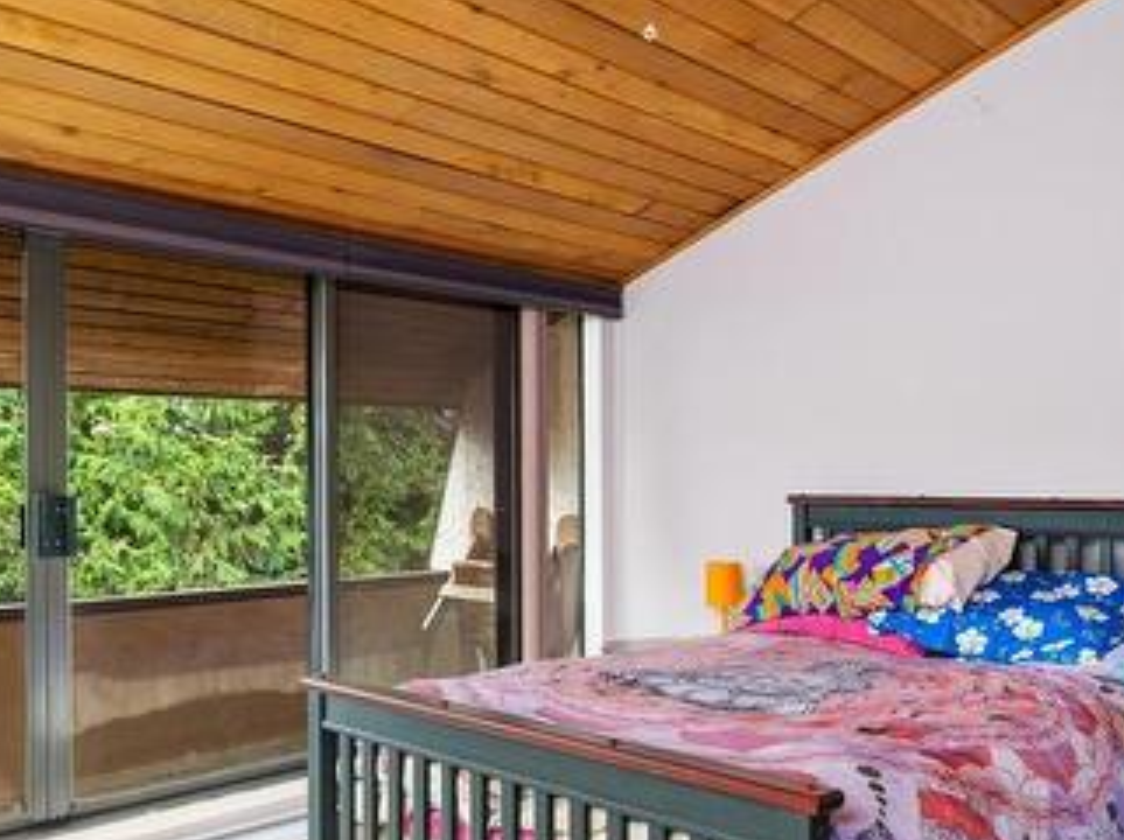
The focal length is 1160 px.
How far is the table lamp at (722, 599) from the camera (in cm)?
426.2
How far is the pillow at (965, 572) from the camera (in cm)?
335.5
